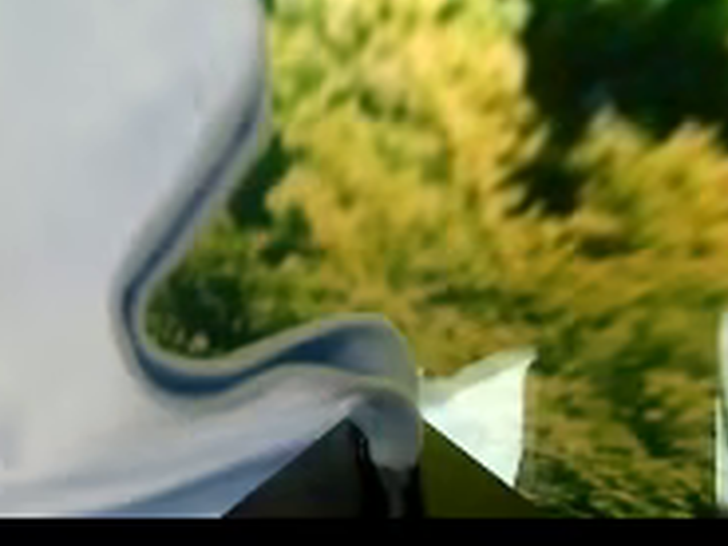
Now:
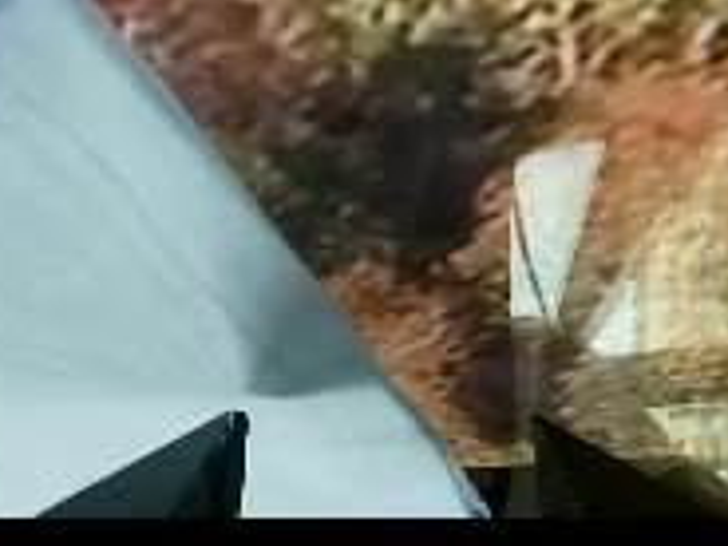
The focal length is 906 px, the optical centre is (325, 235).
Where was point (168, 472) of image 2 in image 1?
on the gripper
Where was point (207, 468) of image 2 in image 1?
on the gripper
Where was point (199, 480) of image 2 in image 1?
on the gripper
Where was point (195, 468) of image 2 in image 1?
on the gripper
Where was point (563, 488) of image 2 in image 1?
on the gripper
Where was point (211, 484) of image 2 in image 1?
on the gripper
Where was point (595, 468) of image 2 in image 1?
on the gripper
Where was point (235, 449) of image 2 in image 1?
on the gripper
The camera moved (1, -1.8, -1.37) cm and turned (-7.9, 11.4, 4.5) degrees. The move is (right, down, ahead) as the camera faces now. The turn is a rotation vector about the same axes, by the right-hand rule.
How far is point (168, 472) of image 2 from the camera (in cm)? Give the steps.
Same point in image 1: it moves with the camera, so can't triangulate
Depth ≈ 13.0 cm
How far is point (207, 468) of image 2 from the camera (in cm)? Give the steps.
Same point in image 1: it moves with the camera, so can't triangulate
Depth ≈ 13.8 cm
